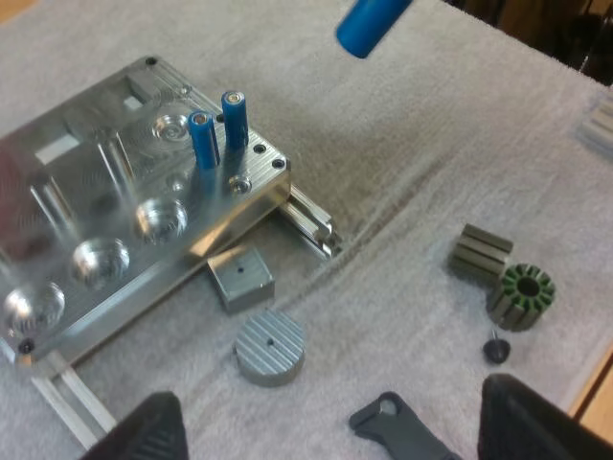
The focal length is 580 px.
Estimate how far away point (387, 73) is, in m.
0.608
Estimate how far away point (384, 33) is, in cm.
23.7
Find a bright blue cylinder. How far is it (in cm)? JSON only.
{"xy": [371, 18], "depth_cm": 22.9}
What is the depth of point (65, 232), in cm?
42.7
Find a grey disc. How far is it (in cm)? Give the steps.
Position in the image: (269, 347)
Edges: (269, 310), (269, 386)
Span in pixels = 386 - 310 = 76 px
Actual span: about 5.4 cm
Distance = focal length * actual span / span in pixels = 580 * 5.4 / 76 = 41.2 cm
